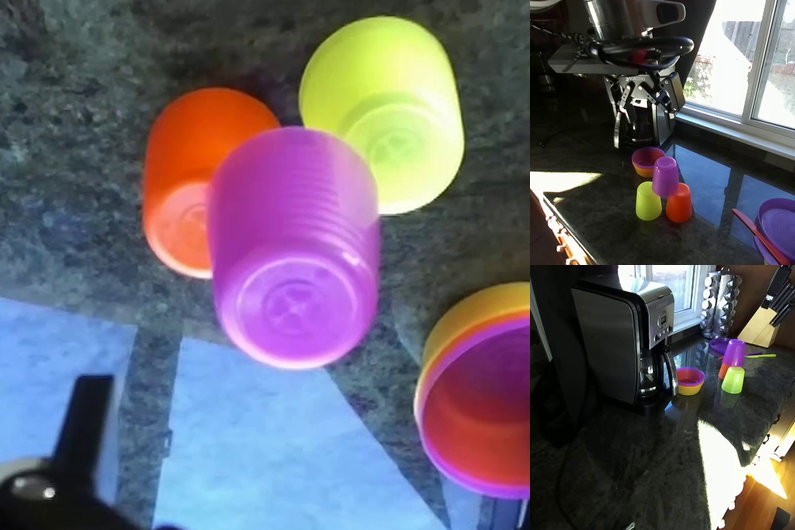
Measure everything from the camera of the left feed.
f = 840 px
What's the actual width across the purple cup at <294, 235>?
About 2.5 inches.
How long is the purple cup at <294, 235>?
About 3.7 inches.
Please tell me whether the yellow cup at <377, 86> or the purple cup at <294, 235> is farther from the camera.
The yellow cup.
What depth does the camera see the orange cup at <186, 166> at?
About 14.7 inches.
